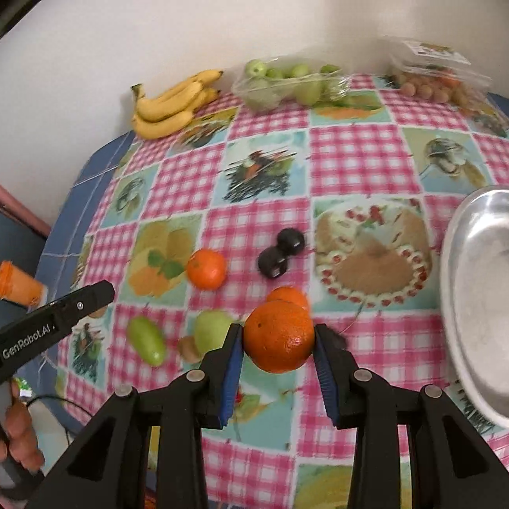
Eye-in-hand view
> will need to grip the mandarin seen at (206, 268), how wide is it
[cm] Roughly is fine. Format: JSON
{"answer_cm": 4}
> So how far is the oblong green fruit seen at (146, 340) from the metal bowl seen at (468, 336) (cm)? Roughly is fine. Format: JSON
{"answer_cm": 29}
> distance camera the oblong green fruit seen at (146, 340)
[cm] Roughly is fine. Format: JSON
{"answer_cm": 20}
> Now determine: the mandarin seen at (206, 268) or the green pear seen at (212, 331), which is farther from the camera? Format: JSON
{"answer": "mandarin"}
